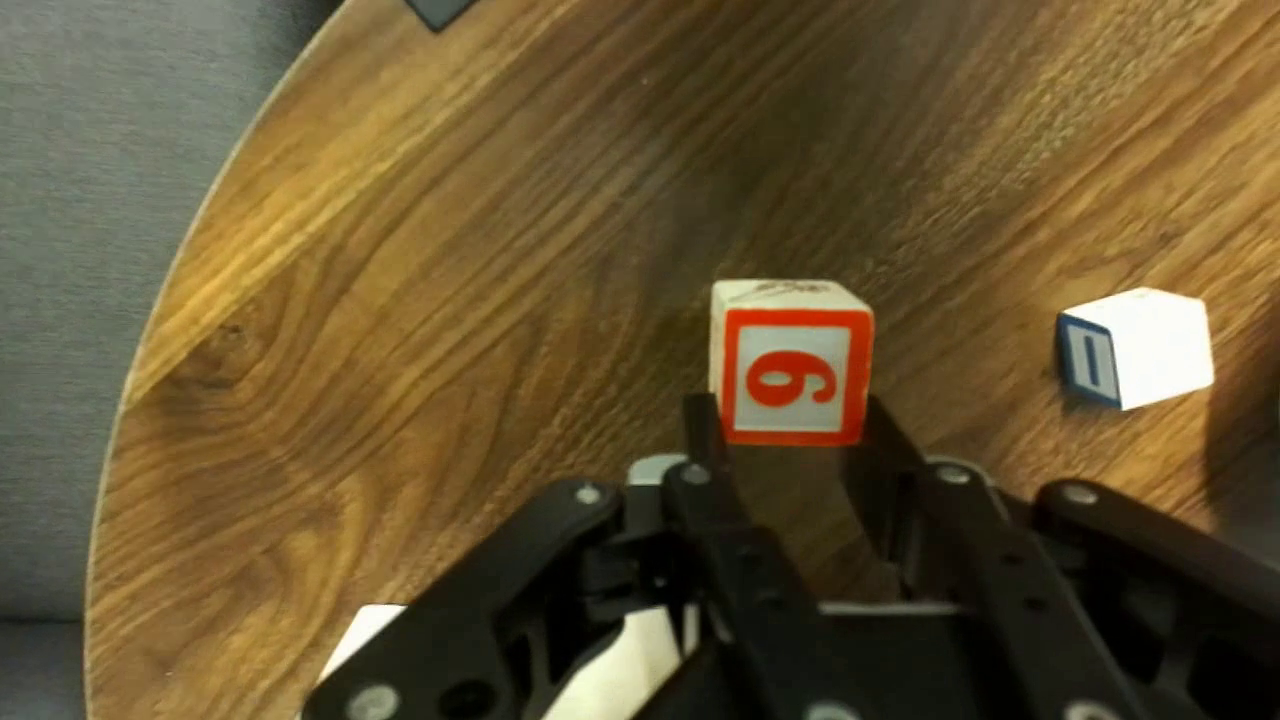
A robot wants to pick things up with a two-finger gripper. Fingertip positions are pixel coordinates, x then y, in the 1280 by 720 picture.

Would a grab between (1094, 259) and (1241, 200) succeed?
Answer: No

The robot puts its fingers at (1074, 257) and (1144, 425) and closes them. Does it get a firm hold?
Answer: Yes

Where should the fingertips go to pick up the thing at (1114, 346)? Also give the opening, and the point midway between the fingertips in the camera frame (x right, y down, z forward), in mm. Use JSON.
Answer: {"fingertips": [[1004, 354], [1222, 335]], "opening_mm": 78, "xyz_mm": [163, -6, 255]}

